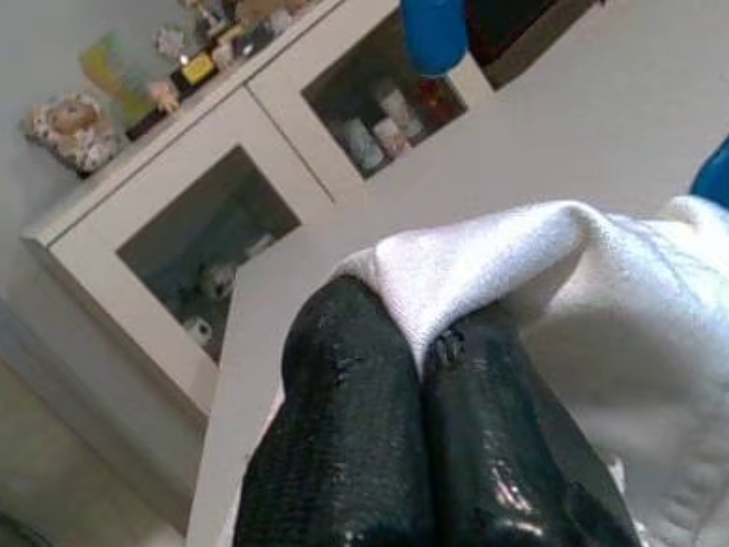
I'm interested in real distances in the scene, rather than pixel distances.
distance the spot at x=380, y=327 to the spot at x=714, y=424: 2.2 inches
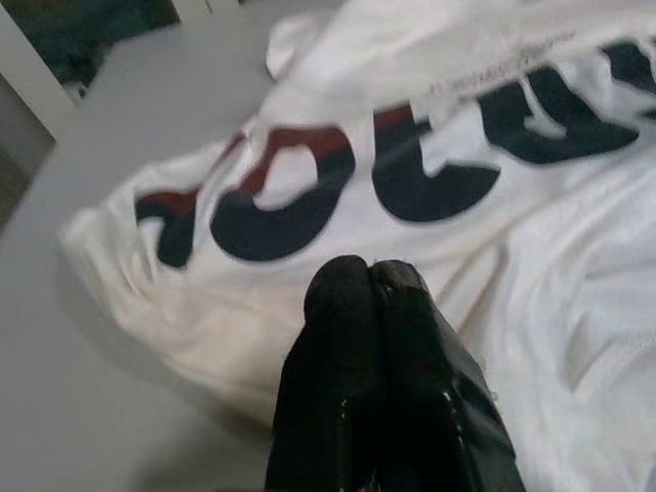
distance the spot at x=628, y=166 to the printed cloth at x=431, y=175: 3.3 inches
